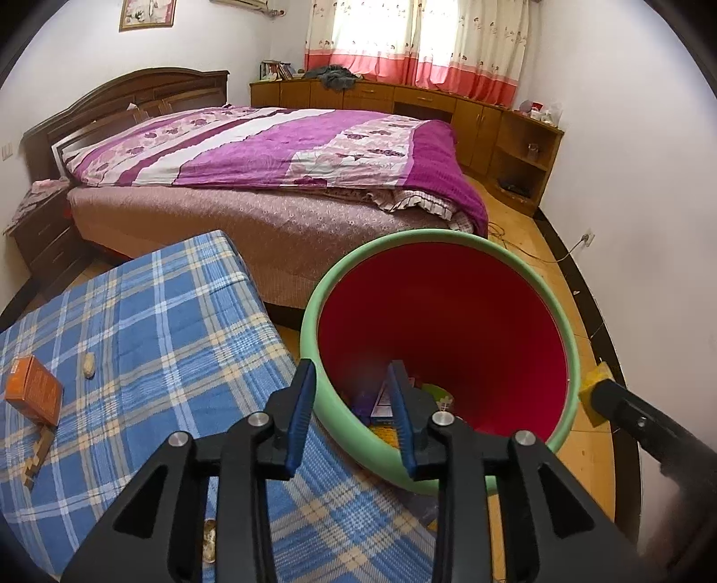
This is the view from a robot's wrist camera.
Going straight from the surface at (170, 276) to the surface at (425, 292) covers 28.9 centimetres.
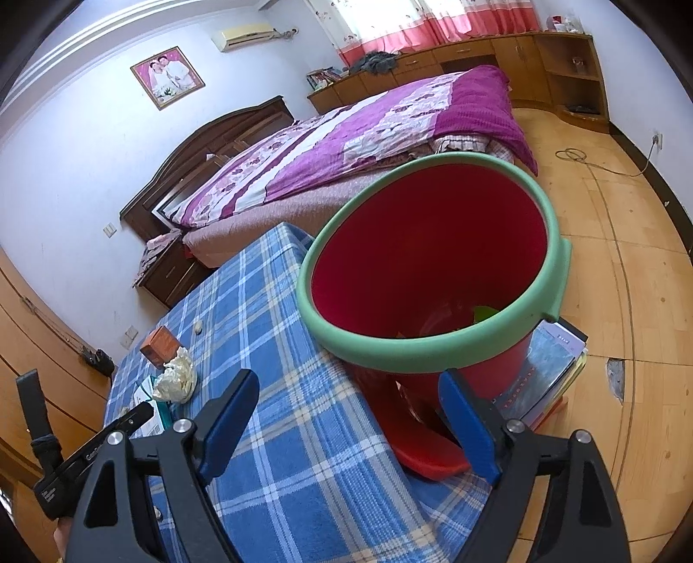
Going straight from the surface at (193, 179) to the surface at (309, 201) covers 163.3 centimetres.
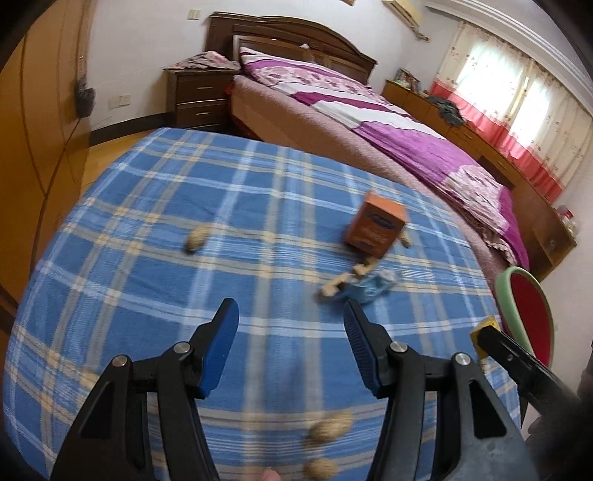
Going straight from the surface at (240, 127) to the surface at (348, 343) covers 151.9 centimetres.
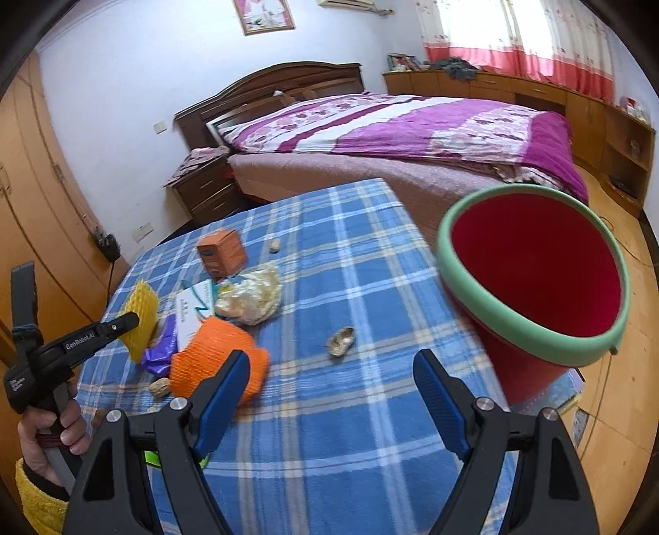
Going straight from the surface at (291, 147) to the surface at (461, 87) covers 233.9 centimetres.
